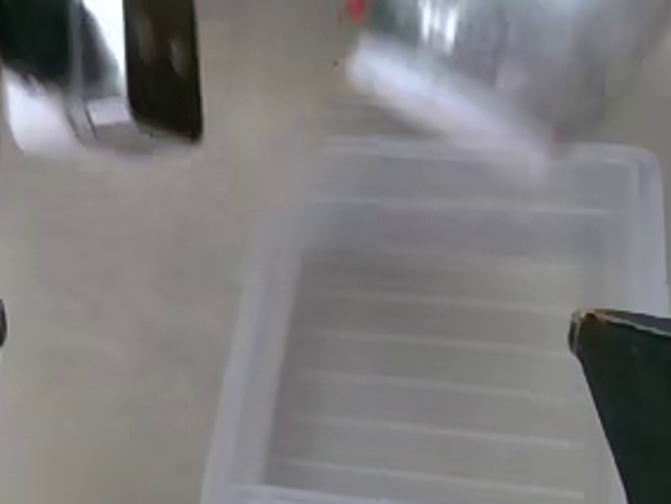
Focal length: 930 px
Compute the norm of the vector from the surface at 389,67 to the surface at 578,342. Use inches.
3.2 in

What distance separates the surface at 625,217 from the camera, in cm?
28.8 cm

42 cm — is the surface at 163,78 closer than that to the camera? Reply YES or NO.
YES

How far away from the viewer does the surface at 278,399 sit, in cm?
27.0 cm

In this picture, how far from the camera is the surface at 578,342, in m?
0.108 m

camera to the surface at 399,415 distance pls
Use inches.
10.4 in

